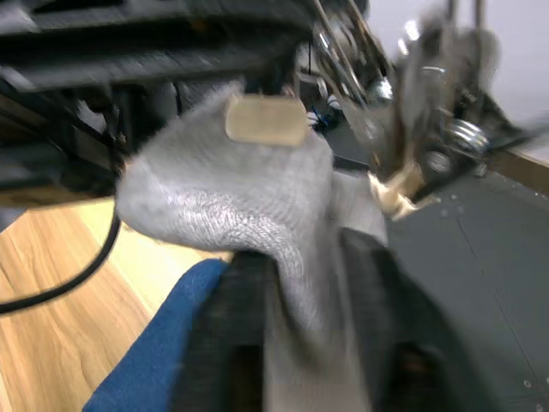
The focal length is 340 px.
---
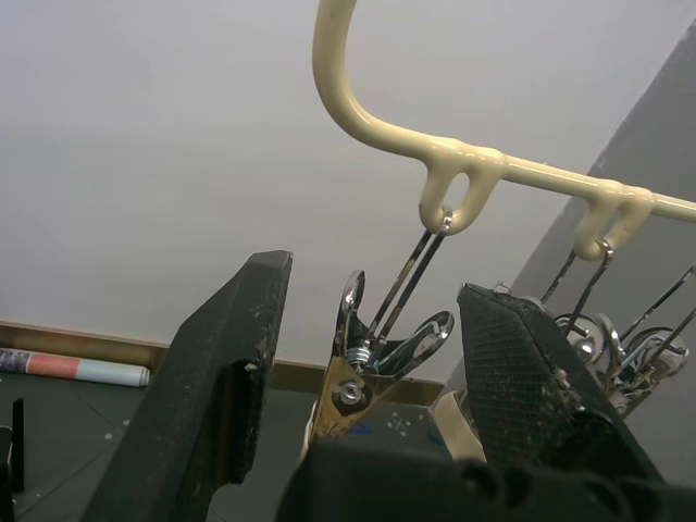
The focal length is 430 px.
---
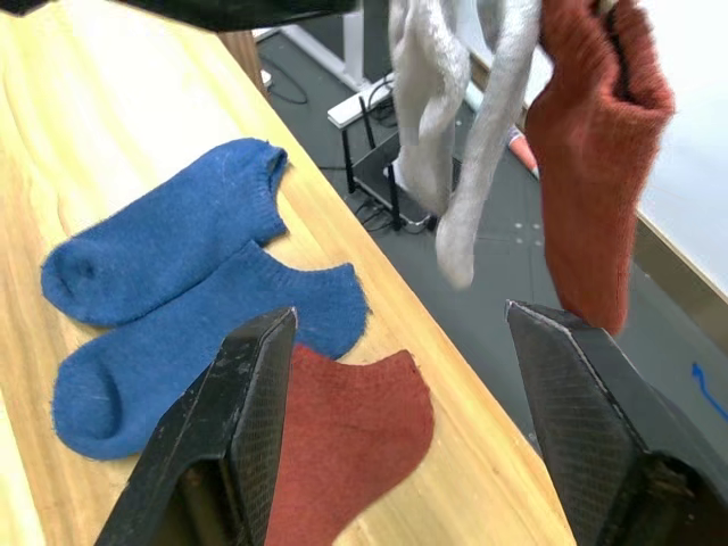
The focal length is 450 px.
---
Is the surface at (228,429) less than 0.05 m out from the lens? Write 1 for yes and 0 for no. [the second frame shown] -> 0
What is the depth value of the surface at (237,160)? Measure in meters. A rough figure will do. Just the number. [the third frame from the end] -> 0.09
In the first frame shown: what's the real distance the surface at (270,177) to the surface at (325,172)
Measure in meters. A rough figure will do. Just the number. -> 0.02
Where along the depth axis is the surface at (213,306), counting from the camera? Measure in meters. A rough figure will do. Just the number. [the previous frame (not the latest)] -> 0.08
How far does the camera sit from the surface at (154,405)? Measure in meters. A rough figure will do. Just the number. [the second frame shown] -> 0.06
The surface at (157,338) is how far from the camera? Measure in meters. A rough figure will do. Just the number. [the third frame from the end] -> 0.30
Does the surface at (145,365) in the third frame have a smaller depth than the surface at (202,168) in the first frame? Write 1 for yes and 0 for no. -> 0
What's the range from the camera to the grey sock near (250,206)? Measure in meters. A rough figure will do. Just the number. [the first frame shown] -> 0.08
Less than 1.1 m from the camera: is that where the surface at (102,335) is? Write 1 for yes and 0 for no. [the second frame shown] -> 1
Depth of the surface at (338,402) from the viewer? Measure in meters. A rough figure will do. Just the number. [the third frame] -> 0.25
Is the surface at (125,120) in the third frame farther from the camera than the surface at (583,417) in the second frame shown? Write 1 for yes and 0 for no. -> 1
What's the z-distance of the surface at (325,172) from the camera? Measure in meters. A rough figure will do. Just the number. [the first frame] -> 0.10
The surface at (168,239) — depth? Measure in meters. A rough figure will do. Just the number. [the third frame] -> 0.30
